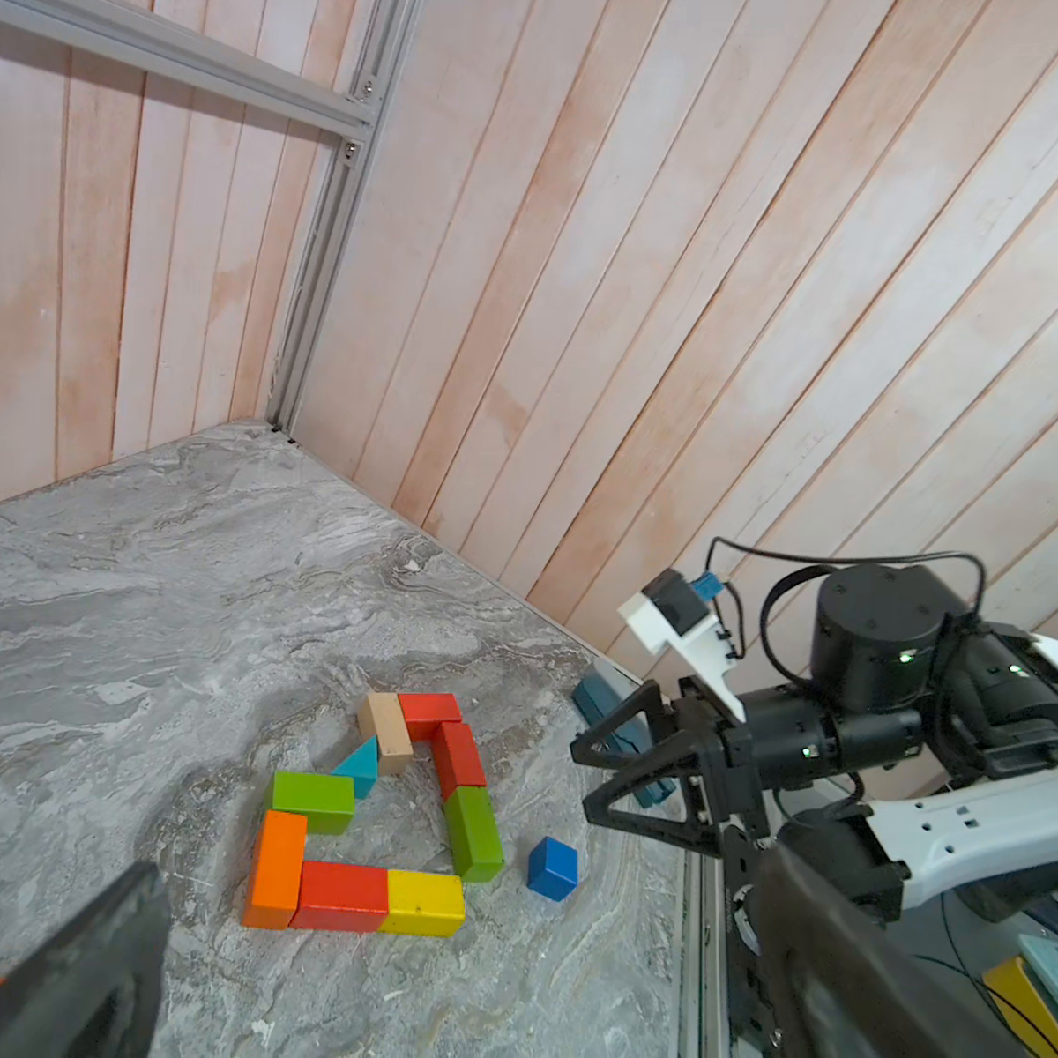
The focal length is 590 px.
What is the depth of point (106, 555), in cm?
54.2
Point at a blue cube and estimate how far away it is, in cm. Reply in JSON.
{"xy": [555, 861], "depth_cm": 47.8}
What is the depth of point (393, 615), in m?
0.652
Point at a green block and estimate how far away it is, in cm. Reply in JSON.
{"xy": [319, 799], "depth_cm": 42.9}
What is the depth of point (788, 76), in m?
0.568
